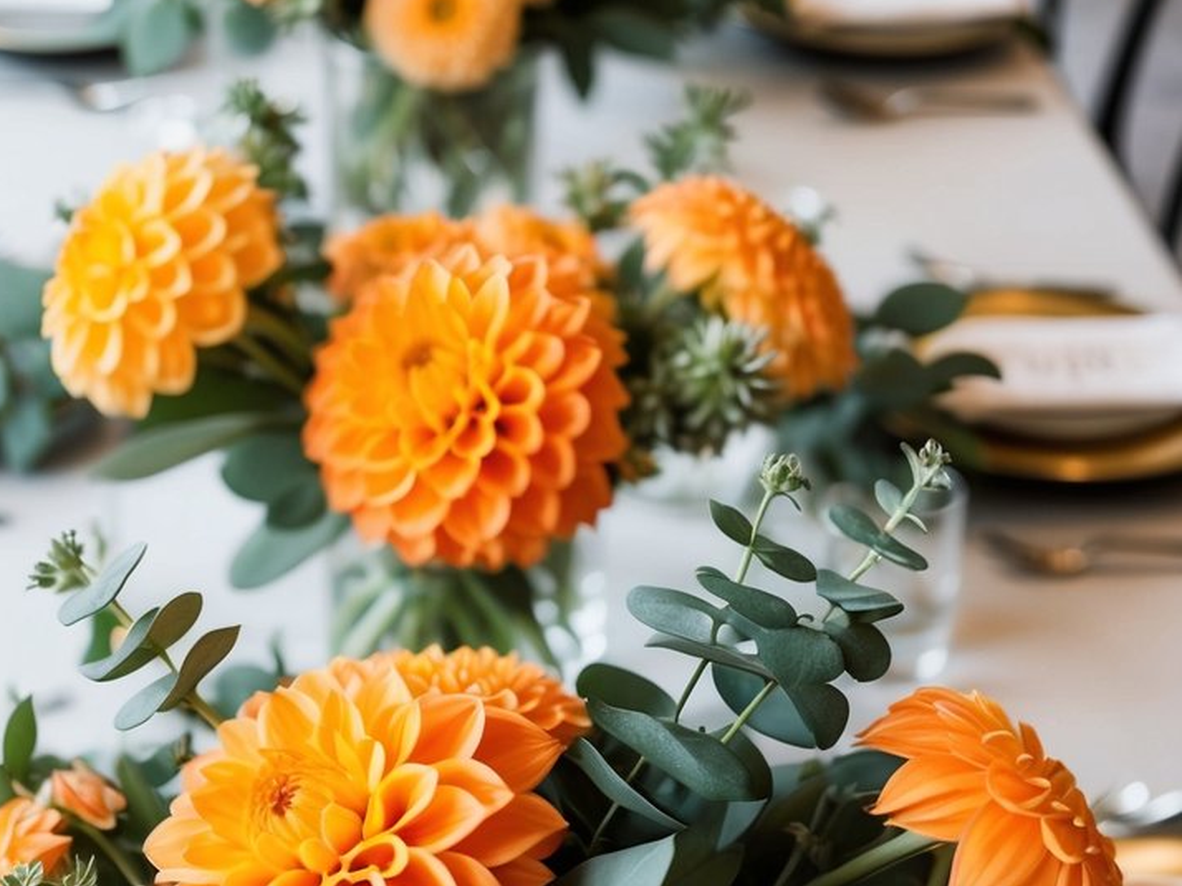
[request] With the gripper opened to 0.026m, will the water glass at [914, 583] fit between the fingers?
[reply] Nope
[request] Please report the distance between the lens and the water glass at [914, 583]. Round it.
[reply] Approx. 1.7m
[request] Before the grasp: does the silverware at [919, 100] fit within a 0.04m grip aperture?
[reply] Yep
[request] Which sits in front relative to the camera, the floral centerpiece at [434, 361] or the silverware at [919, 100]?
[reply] The floral centerpiece
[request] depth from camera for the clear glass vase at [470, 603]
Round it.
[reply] Approx. 1.6m
